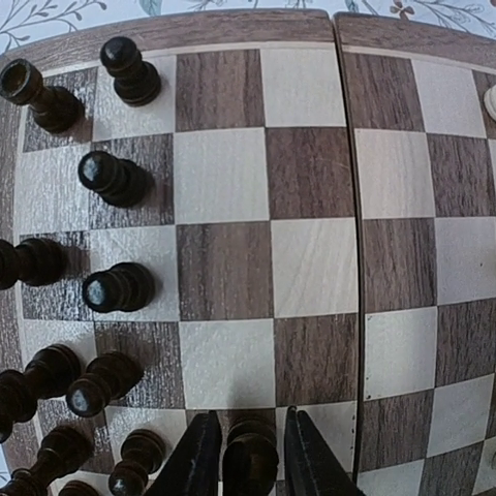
* **lateral gap to the dark pawn at (136, 85):** 4 cm to the left
